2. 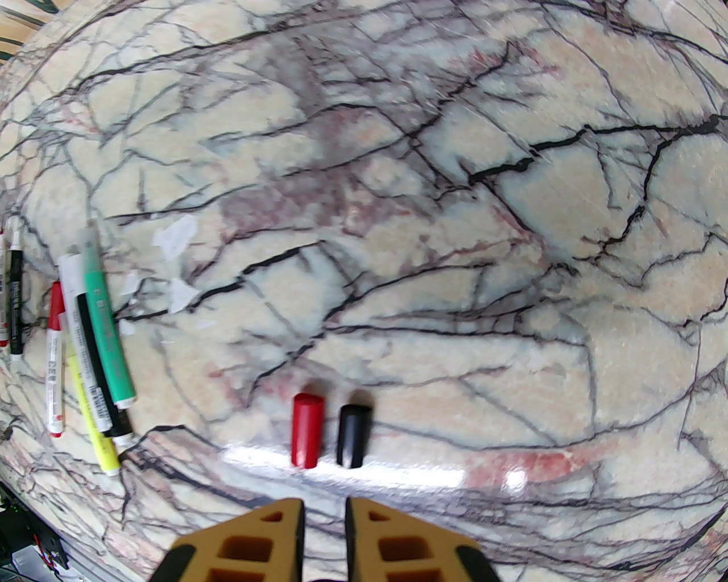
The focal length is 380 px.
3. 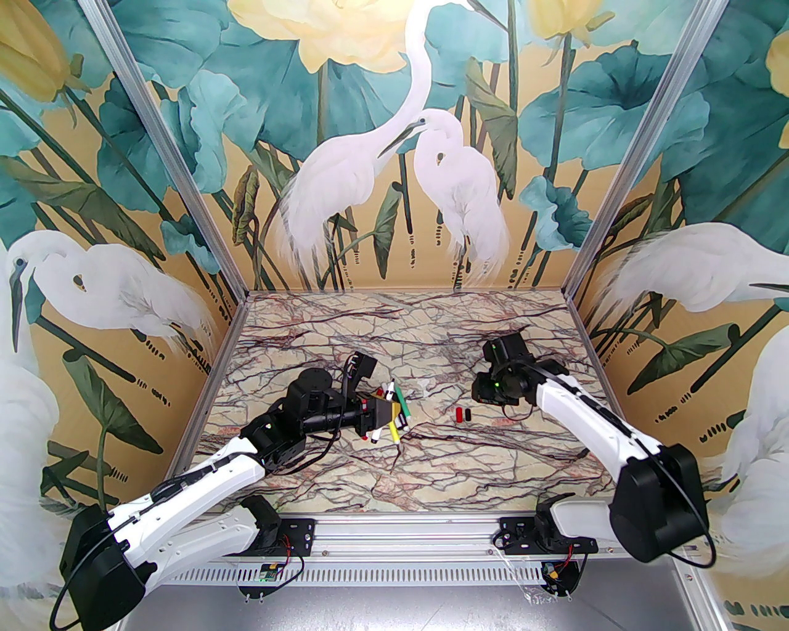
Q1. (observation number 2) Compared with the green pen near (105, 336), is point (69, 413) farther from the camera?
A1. yes

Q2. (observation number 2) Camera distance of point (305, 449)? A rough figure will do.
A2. Depth: 18 centimeters.

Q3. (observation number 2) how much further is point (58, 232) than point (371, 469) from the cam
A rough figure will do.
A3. Around 8 centimeters deeper.

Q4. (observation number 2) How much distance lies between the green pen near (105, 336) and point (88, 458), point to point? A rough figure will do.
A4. About 13 centimeters.

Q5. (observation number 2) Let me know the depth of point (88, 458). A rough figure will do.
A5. It's about 26 centimeters away.

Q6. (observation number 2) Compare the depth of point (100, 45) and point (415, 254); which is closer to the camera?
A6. It looks like point (415, 254) is nearer.

